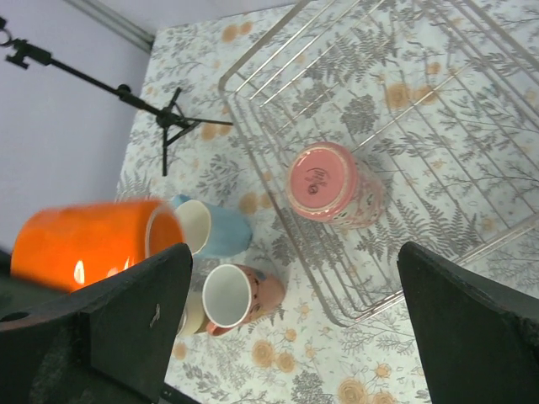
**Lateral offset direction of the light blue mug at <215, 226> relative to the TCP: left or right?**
left

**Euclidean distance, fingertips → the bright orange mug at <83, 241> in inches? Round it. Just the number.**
6

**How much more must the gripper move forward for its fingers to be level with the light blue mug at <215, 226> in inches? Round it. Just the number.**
9

